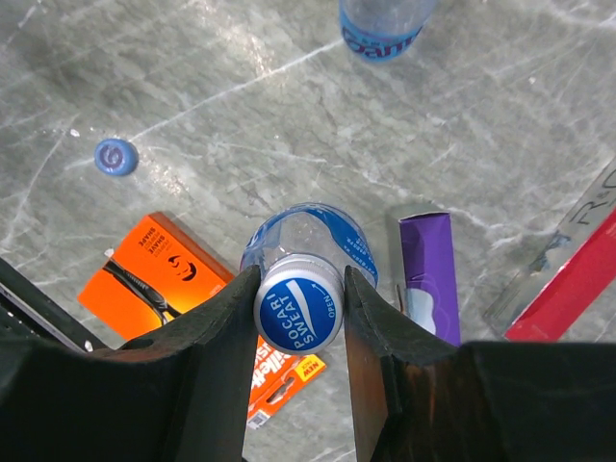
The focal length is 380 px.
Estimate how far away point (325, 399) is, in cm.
36.2
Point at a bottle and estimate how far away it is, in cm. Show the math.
Pixel: (379, 28)
Edges: (342, 30), (420, 30)
Span in the image = 420 − 342 = 78 px
Real span ≈ 5.3 cm
Distance from the camera = focal length × real span ÷ span in the image = 380 × 5.3 ÷ 78 = 25.8 cm
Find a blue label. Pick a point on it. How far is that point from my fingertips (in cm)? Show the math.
Where the fingertips would meet: pixel (301, 276), depth ≈ 14.9 cm
Blue label: pixel (298, 310), depth ≈ 12.6 cm
Forward = object depth − fingertip depth = 12.6 − 14.9 = -2.3 cm
Right of the fingertips ≈ 0.0 cm
Down from the fingertips ≈ 0.9 cm
Straight-line distance = √(forward² + right² + down²) = √((-2.3)² + 0.0² + 0.9²) = 2.5 cm
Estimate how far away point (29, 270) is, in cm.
34.0
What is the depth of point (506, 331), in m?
0.31
